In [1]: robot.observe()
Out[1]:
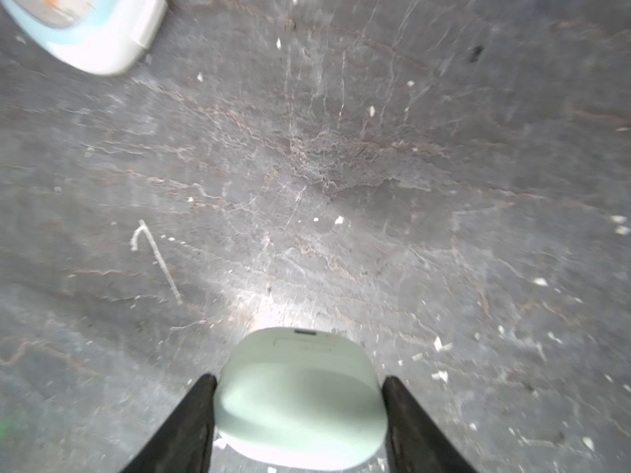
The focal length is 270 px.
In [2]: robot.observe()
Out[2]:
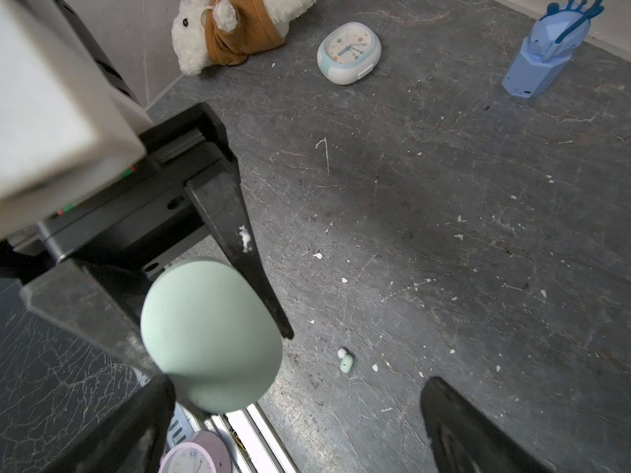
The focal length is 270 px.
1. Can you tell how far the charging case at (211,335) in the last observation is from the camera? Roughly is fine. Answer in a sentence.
The camera sees the charging case at (211,335) in the last observation at a depth of 95 mm.
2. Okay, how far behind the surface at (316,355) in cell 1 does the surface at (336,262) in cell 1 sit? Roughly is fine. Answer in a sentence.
The depth gap between the surface at (316,355) in cell 1 and the farther surface at (336,262) in cell 1 is 105 mm.
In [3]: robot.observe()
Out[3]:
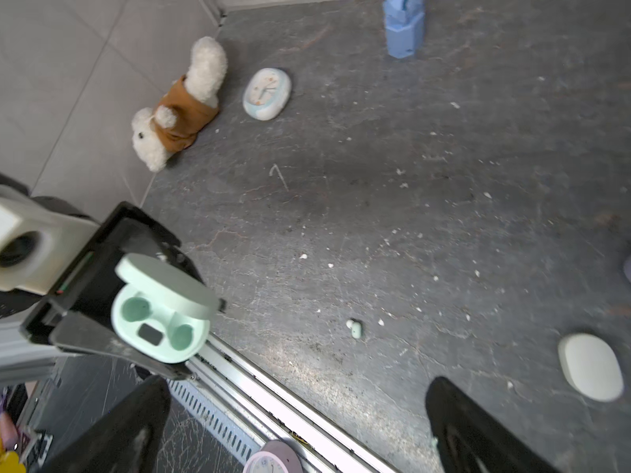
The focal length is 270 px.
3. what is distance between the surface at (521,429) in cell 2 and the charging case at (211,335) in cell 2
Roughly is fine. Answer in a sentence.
The actual distance between the surface at (521,429) in cell 2 and the charging case at (211,335) in cell 2 is close to 386 mm.
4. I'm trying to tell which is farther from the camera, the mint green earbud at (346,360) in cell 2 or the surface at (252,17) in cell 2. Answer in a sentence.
Of the mint green earbud at (346,360) in cell 2 and the surface at (252,17) in cell 2, the more distant from the viewpoint is the surface at (252,17) in cell 2.
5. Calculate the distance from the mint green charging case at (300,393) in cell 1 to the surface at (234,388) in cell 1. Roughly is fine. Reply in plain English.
Straight-line distance, the mint green charging case at (300,393) in cell 1 to the surface at (234,388) in cell 1: 22 mm.
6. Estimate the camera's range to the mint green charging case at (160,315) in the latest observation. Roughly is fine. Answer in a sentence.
The camera sees the mint green charging case at (160,315) in the latest observation at a depth of 161 mm.
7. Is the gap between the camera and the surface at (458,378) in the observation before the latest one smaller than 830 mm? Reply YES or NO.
YES
